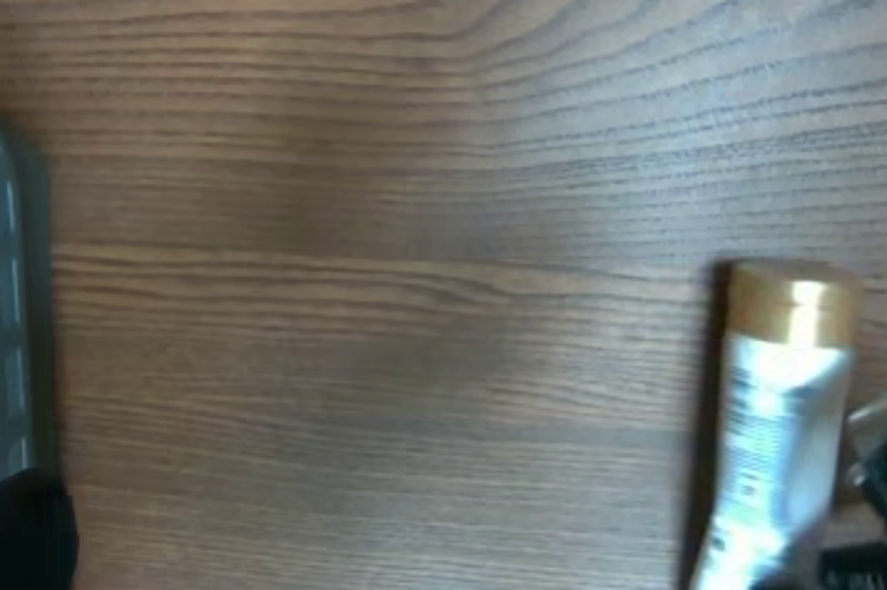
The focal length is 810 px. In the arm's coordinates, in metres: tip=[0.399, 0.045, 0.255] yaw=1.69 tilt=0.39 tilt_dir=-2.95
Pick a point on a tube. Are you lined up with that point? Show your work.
Tube: pixel (793, 297)
Going straight down, the gripper lands at: (506, 266)
Offset right in the picture ≈ 0.111 m
Offset up in the picture ≈ -0.005 m
Picture right, in the arm's axes = (cos(yaw), sin(yaw)) = (cos(1.69), sin(1.69)) = (-0.119, 0.993)
Picture up, in the arm's axes = (-sin(yaw), cos(yaw)) = (-0.993, -0.119)
Move = offset right × picture right + offset up × picture up = 0.111 × (-0.119, 0.993) + (-0.005) × (-0.993, -0.119) = (-0.008, 0.111) m
Goal = tip + move = (0.399, 0.045) + (-0.008, 0.111) = (0.391, 0.156) m
Length of the move = √((-0.008)² + 0.111²) = 0.111 m
Lined up (within 0.02 m)? 0.111 ≥ 0.02, so no
